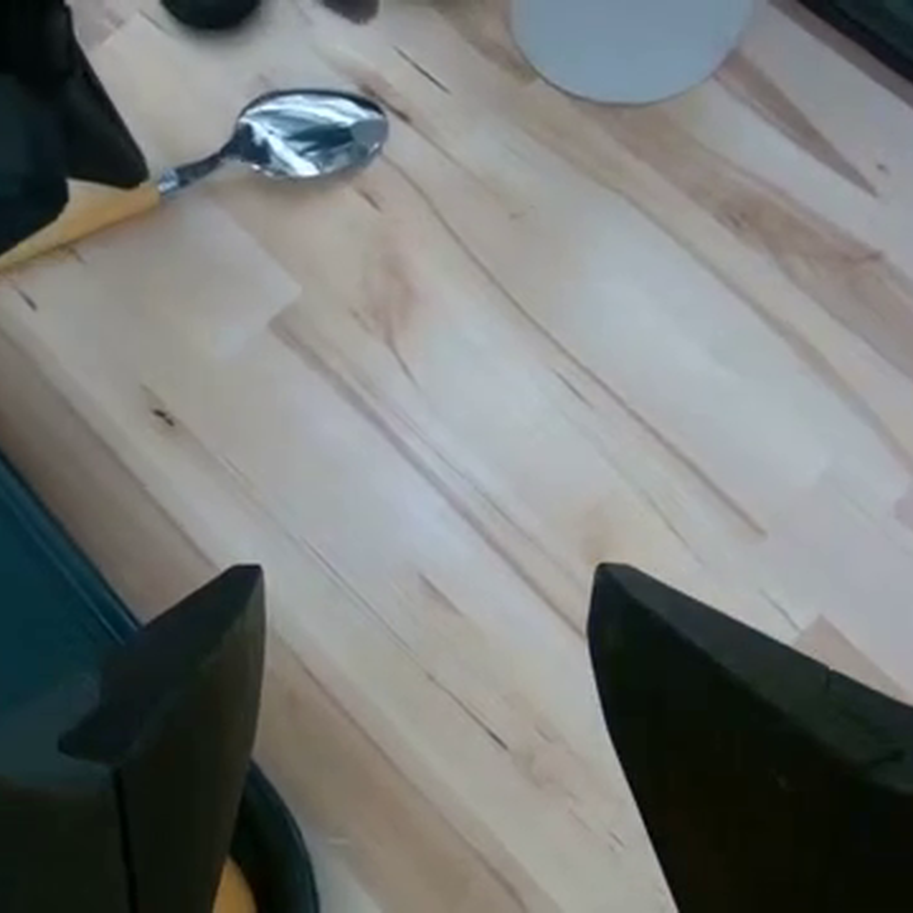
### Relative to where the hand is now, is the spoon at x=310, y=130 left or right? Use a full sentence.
Relative to my fingers, the spoon at x=310, y=130 is on my left.

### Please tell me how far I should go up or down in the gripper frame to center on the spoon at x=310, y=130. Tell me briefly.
The gripper should go 6.4 centimetres up.

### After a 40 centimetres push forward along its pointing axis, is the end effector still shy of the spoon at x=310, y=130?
No

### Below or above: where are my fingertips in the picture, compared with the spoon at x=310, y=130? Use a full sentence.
The fingertips appear below the spoon at x=310, y=130 in the picture.

